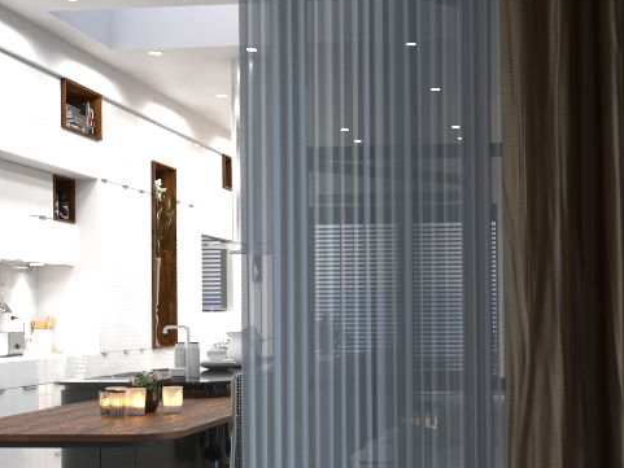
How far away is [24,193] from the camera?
350 inches

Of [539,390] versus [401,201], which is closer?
[539,390]

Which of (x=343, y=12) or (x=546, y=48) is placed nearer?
(x=546, y=48)

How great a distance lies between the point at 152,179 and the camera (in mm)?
10961

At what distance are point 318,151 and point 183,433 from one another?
2640 mm

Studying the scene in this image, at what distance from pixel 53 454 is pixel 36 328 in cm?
126

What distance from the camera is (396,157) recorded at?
2.29m

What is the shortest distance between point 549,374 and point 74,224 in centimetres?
808

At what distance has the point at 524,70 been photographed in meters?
2.12

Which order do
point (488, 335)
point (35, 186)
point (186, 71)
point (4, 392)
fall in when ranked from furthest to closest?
point (186, 71), point (35, 186), point (4, 392), point (488, 335)

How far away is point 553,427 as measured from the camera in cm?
204

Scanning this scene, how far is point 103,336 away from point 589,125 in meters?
7.98

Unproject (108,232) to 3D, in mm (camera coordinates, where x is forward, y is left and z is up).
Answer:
(9903, 1695, 3)

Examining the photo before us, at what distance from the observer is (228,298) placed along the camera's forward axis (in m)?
13.5

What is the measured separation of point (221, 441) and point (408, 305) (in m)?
4.47

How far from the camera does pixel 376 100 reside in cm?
229

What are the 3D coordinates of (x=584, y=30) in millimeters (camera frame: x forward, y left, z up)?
(2156, -514, 385)

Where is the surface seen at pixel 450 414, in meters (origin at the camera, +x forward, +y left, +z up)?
(2.21, -0.27, -0.35)

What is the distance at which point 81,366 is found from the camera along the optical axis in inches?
365

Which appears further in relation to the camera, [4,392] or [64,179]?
[64,179]

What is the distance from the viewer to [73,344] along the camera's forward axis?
9701 mm

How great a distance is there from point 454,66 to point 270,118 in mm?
385

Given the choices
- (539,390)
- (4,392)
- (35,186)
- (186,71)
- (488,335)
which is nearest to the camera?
(539,390)
